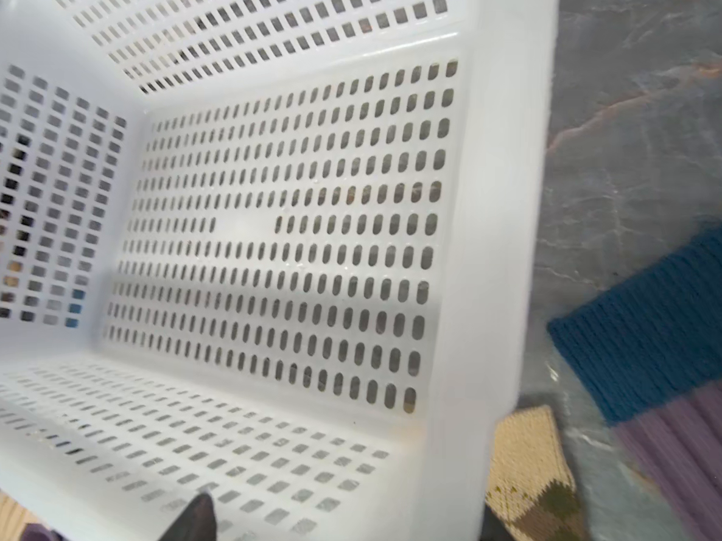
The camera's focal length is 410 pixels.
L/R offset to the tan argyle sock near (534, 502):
Right: 0.079 meters.
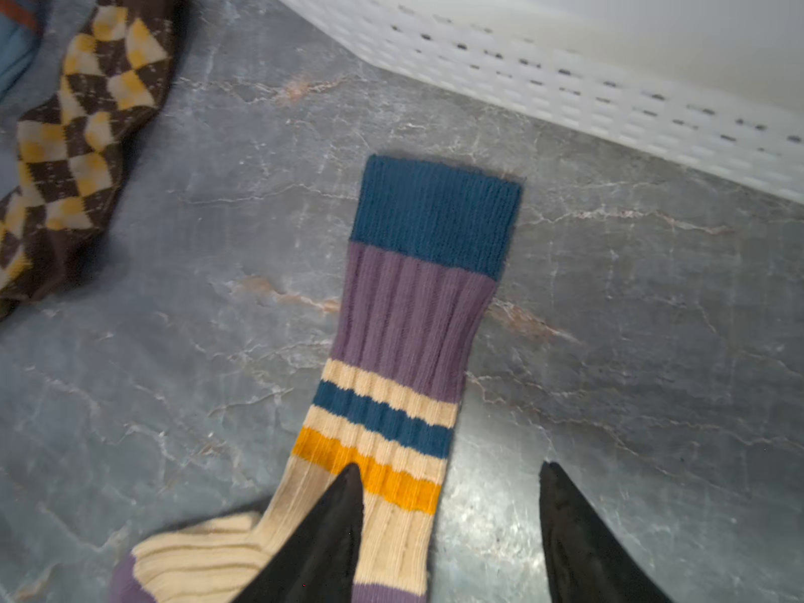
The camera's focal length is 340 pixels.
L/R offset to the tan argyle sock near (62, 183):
Left: 0.237 meters.
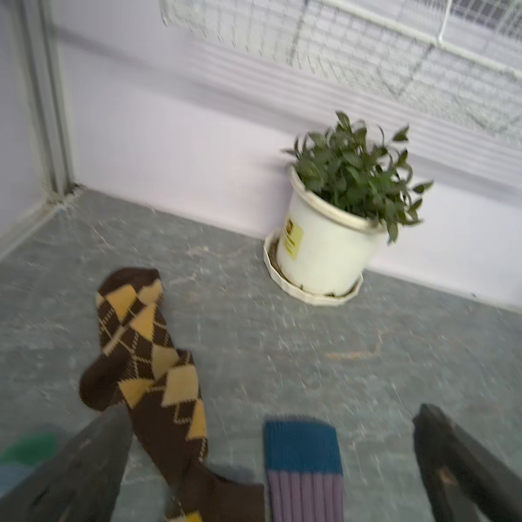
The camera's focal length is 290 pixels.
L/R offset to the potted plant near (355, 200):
Right: 0.104 meters.
